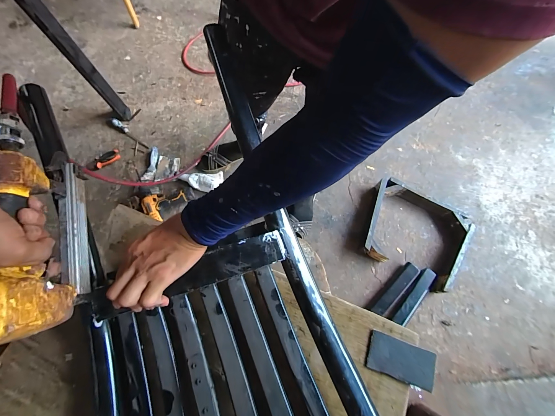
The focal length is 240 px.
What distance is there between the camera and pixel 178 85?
1286 mm

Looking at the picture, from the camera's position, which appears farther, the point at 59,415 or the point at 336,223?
the point at 336,223

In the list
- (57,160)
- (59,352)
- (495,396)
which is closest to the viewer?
(57,160)

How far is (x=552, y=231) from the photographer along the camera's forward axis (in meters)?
1.11

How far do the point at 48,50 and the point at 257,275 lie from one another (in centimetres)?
193.1

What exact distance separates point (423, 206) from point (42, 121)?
4.103ft

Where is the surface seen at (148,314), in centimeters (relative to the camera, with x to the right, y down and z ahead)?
(-18.9, 15.6, 35.7)

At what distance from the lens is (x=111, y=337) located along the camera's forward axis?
0.37 metres

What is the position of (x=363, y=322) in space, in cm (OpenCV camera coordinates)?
(14.7, 19.5, 41.6)

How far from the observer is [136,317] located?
1.196 ft

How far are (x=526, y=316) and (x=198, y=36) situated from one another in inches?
79.79

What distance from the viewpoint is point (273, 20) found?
1.369 ft

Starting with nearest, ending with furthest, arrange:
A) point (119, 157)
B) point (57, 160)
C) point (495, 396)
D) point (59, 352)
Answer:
point (57, 160) < point (59, 352) < point (495, 396) < point (119, 157)

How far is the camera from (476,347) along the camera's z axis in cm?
86.9

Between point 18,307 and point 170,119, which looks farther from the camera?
point 170,119

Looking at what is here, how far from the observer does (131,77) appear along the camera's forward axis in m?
1.29

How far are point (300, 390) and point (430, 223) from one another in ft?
3.18

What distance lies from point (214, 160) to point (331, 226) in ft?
1.88

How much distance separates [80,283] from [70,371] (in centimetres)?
16.8

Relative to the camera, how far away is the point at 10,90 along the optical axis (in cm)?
30.8

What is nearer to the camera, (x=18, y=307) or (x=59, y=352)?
(x=18, y=307)

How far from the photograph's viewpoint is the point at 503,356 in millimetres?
857

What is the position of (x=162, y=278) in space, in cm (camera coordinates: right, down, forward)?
(-15.0, 9.2, 31.8)
